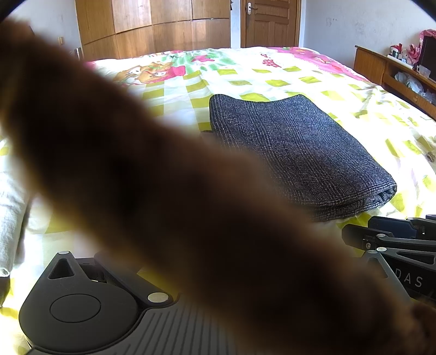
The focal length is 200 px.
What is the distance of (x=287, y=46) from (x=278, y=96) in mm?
2907

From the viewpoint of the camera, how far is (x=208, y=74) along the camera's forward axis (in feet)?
1.72

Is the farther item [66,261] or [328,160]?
[328,160]

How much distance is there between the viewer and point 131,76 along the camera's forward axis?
61.3 cm

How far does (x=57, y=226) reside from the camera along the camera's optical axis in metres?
0.19

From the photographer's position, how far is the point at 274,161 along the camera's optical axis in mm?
209

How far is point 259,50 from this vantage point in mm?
861

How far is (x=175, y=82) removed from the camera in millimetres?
507

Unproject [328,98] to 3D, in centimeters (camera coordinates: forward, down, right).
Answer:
(41.0, -22.0, 27.0)

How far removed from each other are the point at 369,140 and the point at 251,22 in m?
2.84

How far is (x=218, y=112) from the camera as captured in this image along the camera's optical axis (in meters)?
0.24

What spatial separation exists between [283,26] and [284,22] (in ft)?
0.26

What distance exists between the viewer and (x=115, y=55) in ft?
5.57

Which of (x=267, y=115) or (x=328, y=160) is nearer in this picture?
(x=328, y=160)

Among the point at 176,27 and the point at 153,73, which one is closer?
the point at 153,73

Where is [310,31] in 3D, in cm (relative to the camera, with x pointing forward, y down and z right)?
(206.1, -226.2, 134.5)

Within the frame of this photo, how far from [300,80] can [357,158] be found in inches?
15.51
